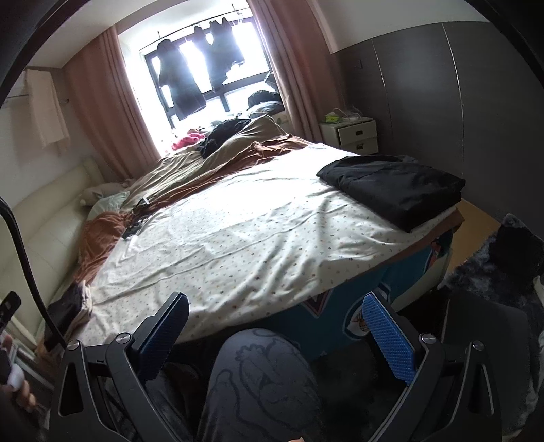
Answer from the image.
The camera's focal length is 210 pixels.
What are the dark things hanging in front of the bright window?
Clothes hung up
What's the depth to the black garment at 394,190, in cm?
The depth is 41.8cm.
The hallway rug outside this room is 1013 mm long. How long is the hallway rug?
1013 mm
How far is the surface at 383,289 from where the picture was taken, in cm?
I'd say 43.4cm.
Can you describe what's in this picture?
A bedroom with a large bed covered in a pale patterned sheet, a bright window with pinkish curtains and hanging clothes, and gripper fingers in the foreground.
How much farther from the camera is the dotted sheet at 237,244 than the surface at 154,355, in cm?
It's 46.4cm farther away.
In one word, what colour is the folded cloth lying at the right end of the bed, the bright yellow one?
Black
